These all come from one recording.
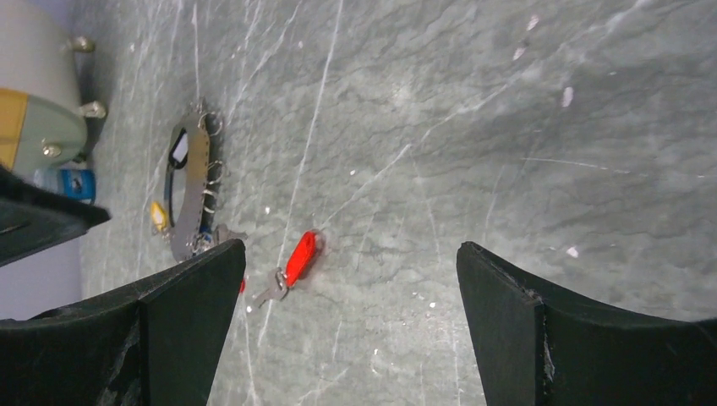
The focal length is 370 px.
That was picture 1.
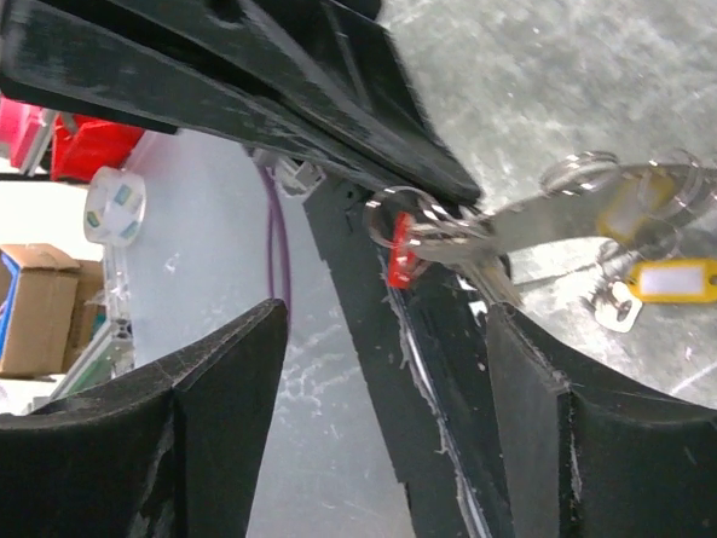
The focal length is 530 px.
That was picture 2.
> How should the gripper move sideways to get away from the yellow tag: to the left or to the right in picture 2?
left
